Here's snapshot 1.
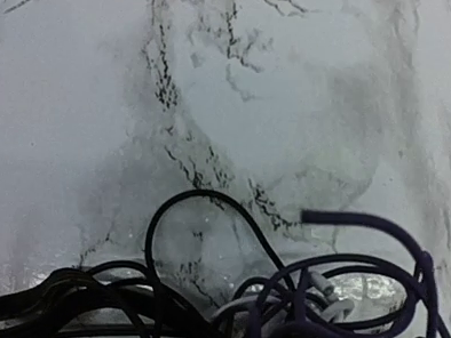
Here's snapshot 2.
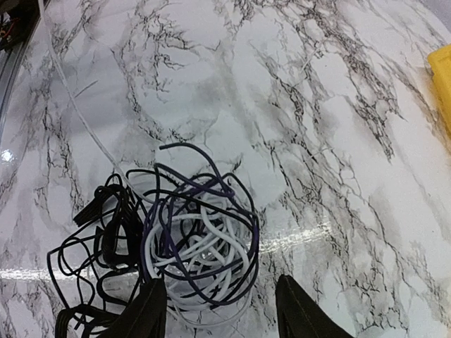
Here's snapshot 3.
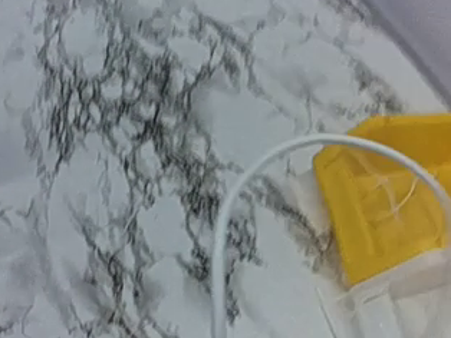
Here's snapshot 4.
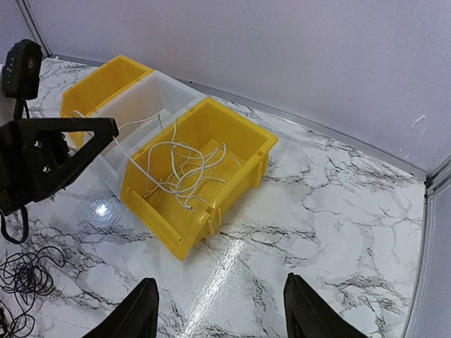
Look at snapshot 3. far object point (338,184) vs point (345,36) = point (345,36)
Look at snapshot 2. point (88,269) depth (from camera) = 0.154m
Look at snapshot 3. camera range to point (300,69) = 0.522m
